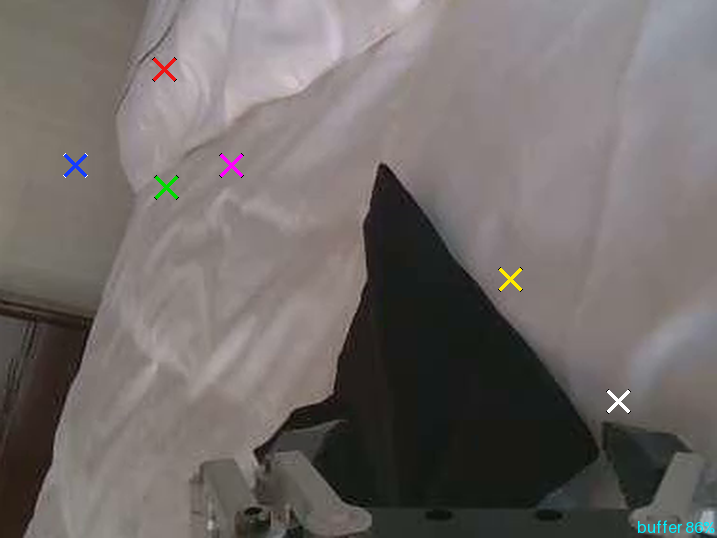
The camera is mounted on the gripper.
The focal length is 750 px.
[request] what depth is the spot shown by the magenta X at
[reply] The camera is 0.747 m from the spot shown by the magenta X.
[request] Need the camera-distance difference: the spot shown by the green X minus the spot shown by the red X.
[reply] Roughly 0.149 m farther from the camera.
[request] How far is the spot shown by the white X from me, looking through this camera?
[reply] Estimated at 0.210 m.
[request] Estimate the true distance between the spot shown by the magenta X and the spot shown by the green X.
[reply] About 0.380 m.
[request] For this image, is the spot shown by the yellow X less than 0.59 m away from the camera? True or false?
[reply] true
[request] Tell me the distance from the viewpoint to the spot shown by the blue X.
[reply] 3.347 m, roughly.
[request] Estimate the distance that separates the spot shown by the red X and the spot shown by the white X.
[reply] Estimated: 0.849 m.
